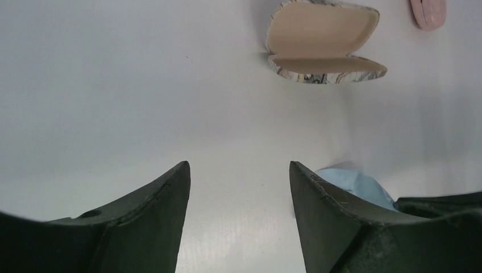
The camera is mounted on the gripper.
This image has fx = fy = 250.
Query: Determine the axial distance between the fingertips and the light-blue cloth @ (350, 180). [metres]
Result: ~0.081 meters
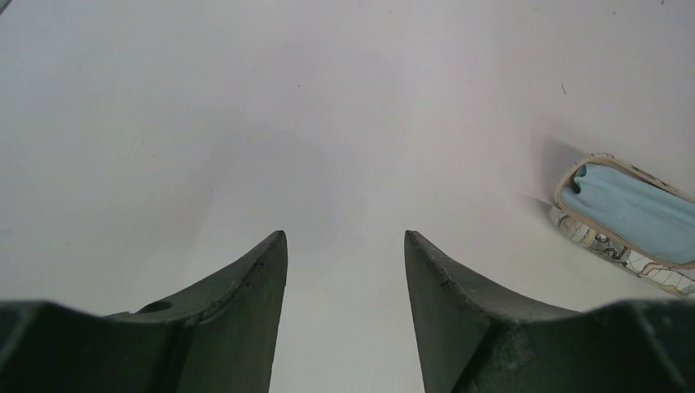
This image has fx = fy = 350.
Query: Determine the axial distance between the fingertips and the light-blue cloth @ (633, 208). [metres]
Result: ~0.103 meters
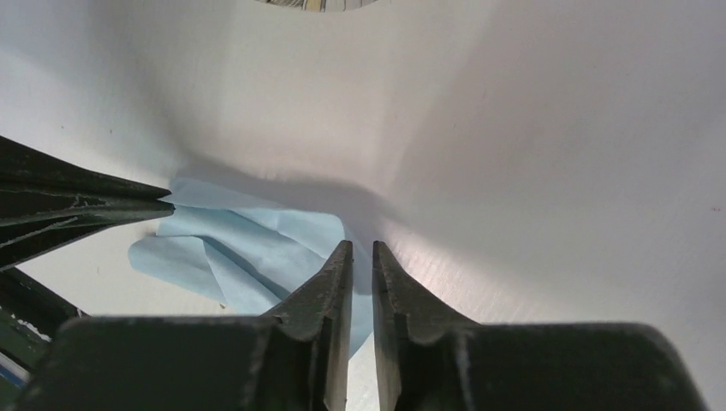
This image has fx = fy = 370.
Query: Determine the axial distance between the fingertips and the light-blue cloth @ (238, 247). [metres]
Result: ~0.027 meters
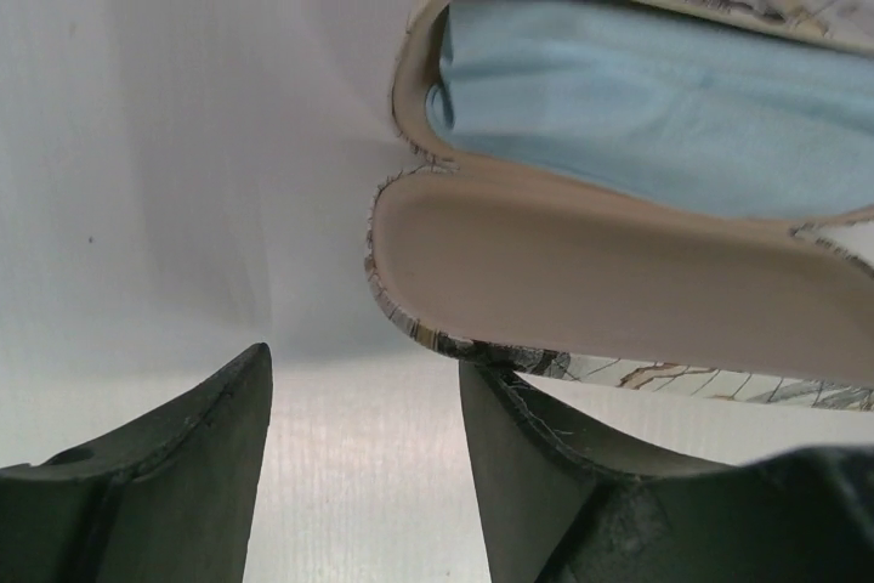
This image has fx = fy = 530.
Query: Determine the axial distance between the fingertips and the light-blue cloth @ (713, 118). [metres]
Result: ~0.035 meters
